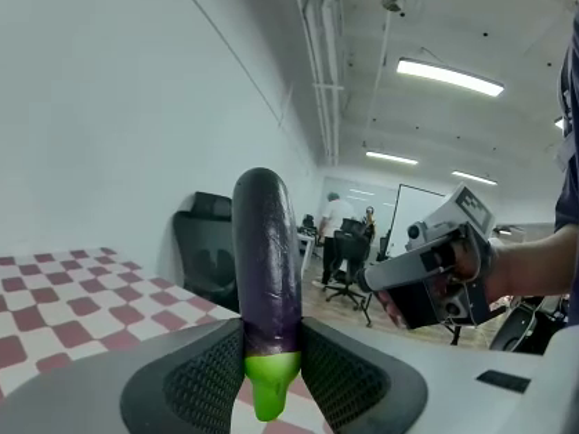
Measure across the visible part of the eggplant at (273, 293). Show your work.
Actual size ≈ 2.9 cm
Endpoints: (238, 296), (300, 291)
Apparent size = √((300 - 238)² + (296 - 291)²) = 62 px
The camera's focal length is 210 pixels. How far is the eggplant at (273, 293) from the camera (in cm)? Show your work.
Distance from the camera = focal length · actual size / apparent size = 210 · 2.9 / 62 = 9.8 cm
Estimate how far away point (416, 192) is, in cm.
218.6
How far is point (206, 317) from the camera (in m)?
0.523
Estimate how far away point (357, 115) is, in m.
4.326
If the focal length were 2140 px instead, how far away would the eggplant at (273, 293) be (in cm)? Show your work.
Distance from the camera = focal length · actual size / apparent size = 2140 · 2.9 / 62 = 100.1 cm
